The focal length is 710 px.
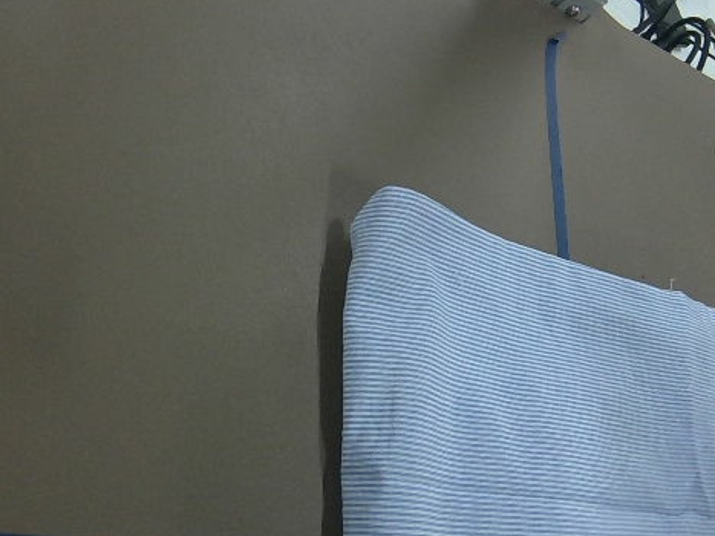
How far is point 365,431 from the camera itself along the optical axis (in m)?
0.312

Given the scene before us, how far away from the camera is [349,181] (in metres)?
0.358

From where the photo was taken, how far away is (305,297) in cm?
32.2

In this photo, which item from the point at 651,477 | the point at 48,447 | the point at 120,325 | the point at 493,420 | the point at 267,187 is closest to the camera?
the point at 48,447

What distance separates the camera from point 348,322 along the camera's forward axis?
32.1cm

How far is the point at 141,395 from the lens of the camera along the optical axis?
267 millimetres

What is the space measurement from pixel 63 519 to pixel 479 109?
31.5 cm

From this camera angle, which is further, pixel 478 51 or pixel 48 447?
pixel 478 51

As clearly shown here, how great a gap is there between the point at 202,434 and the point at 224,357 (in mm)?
32

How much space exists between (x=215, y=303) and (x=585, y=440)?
21.6cm

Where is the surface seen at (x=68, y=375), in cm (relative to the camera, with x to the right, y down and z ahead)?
(-10.5, 3.9, 25.5)

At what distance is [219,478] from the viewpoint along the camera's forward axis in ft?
0.898

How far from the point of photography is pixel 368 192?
0.363 metres

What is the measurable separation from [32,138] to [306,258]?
12.7 cm

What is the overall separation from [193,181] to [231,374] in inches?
3.38

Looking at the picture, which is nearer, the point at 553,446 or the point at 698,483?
the point at 553,446

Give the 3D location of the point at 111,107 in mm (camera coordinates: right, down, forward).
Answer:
(-104, -68, 297)

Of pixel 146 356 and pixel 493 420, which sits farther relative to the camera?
pixel 493 420

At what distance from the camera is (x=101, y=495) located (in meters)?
0.249

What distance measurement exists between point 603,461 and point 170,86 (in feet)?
0.965

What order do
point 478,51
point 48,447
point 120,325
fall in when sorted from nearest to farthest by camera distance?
1. point 48,447
2. point 120,325
3. point 478,51

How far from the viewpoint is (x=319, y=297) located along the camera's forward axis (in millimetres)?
327

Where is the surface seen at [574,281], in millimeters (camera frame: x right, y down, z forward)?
(128, 8, 425)
